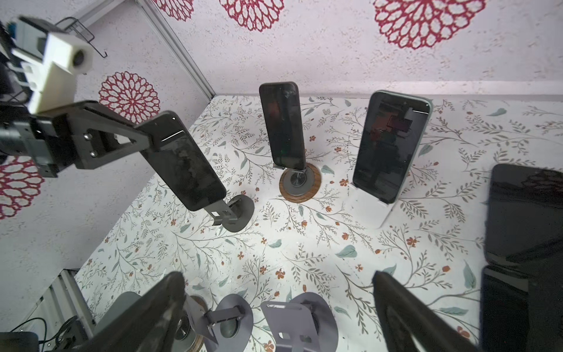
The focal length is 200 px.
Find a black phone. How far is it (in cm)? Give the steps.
Pixel: (176, 159)
Endpoints: (149, 120), (207, 205)
Apparent span = √((207 − 149)² + (205 − 120)²) = 103 px
Actual span ≈ 14.3 cm
Depth = focal length × actual span / apparent span = 200 × 14.3 / 103 = 27.8 cm
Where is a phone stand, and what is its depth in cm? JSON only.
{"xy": [302, 319], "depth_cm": 21.7}
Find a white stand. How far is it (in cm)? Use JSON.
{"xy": [370, 211], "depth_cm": 33.8}
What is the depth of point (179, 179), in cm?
29.6
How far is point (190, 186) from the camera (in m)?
0.303
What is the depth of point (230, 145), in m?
0.598
